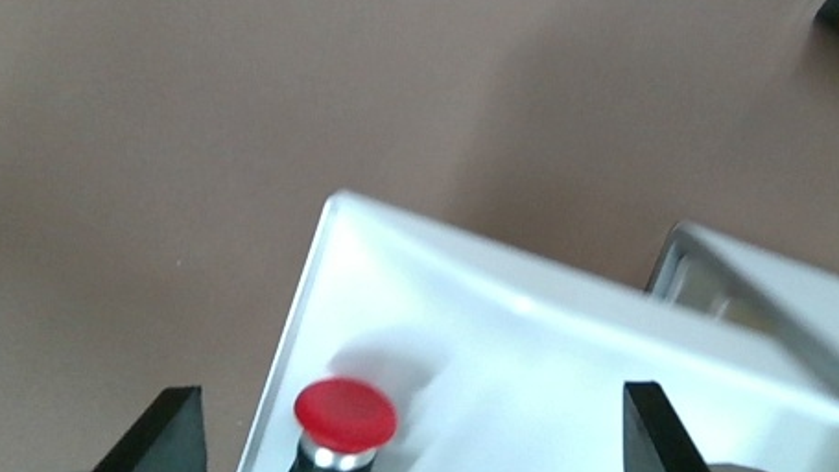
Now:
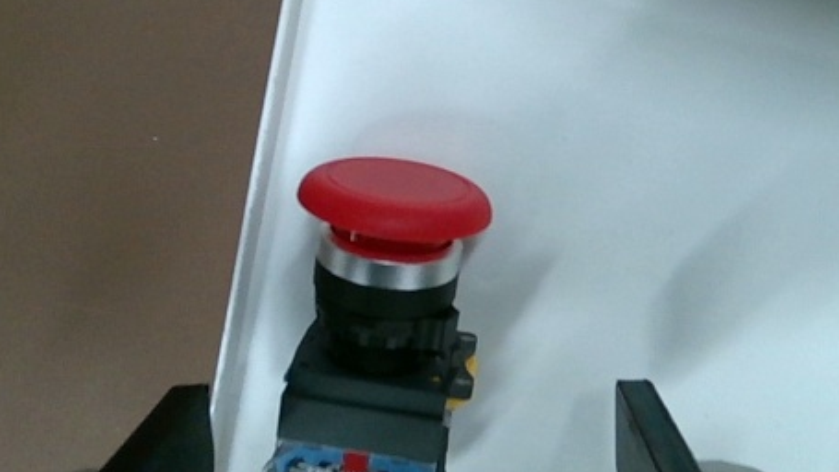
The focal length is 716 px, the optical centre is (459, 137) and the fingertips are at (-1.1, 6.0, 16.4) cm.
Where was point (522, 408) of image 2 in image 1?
out of view
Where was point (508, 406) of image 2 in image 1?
out of view
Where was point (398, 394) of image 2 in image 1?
out of view
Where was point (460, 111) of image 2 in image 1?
[386, 349]
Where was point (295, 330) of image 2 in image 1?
[281, 471]
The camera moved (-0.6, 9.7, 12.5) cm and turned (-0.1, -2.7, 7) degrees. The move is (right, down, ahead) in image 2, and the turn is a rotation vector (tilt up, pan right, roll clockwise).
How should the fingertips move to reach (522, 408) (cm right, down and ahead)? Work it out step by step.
Same point in image 1: out of view, so can't triangulate
Estimated depth ≈ 19.1 cm
Right of the camera = (x − centre x) × depth ÷ focal length = (522 − 459) × 19.1 ÷ 716 = 1.7 cm
Down from the camera = (y − centre y) × depth ÷ focal length = (408 − 137) × 19.1 ÷ 716 = 7.2 cm
From the fingertips = (right, down, depth) − fingertips = (1.7, 7.2, 19.1) − (-1.1, 6.0, 16.4) = (2.8, 1.2, 2.7) cm
Between the fingers? no
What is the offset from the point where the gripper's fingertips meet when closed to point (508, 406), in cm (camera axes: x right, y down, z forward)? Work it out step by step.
Same point in image 1: out of view, so can't triangulate
Estimated depth ≈ 19.0 cm
Right of the camera = (x − centre x) × depth ÷ focal length = (508 − 459) × 19.0 ÷ 716 = 1.3 cm
Down from the camera = (y − centre y) × depth ÷ focal length = (406 − 137) × 19.0 ÷ 716 = 7.1 cm
From the fingertips = (right, down, depth) − fingertips = (1.3, 7.1, 19.0) − (-1.1, 6.0, 16.4) = (2.4, 1.1, 2.6) cm
Between the fingers? no
